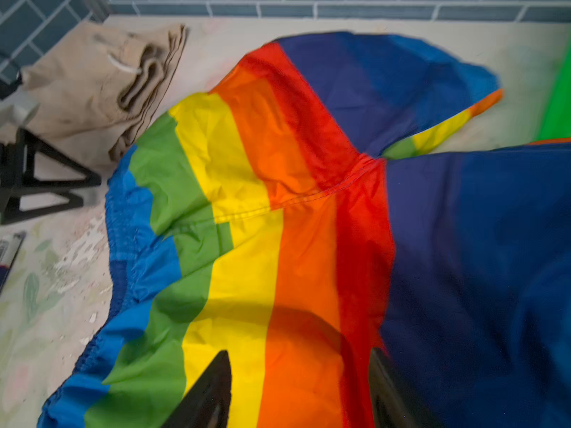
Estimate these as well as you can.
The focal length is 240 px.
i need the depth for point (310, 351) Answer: approximately 194mm
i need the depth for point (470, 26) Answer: approximately 377mm
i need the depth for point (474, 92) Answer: approximately 265mm
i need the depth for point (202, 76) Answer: approximately 464mm
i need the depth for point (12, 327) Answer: approximately 325mm
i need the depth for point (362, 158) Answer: approximately 269mm
